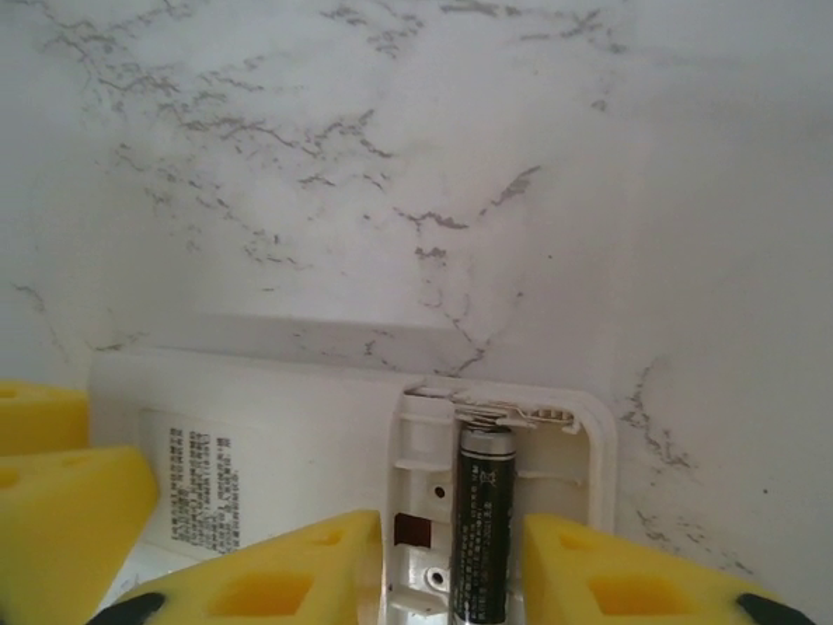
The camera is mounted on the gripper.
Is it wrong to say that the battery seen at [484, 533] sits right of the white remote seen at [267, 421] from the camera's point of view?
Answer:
no
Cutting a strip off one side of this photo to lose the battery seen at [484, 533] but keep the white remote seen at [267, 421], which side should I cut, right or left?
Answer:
right
